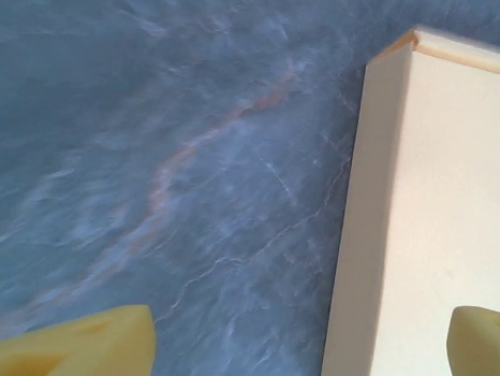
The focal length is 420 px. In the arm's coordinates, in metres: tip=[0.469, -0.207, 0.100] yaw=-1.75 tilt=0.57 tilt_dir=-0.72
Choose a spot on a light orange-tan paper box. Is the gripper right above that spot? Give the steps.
Light orange-tan paper box: at (485, 173)
Spot straight below the gripper: (238, 259)
Offset right in the picture ≈ 0.088 m
Offset up in the picture ≈ 0.033 m
Picture right, in the arm's axes = (cos(yaw), sin(yaw)) = (cos(-1.75), sin(-1.75)) = (-0.178, -0.984)
Picture up, in the arm's axes = (-sin(yaw), cos(yaw)) = (0.984, -0.178)
Move = offset right × picture right + offset up × picture up = 0.088 × (-0.178, -0.984) + 0.033 × (0.984, -0.178) = (0.017, -0.092) m
Target = tip + move = (0.469, -0.207) + (0.017, -0.092) = (0.486, -0.299) m
Length of the move = √(0.017² + (-0.092)²) = 0.094 m
Lined up (within 0.02 m)? 0.094 ≥ 0.02, so no
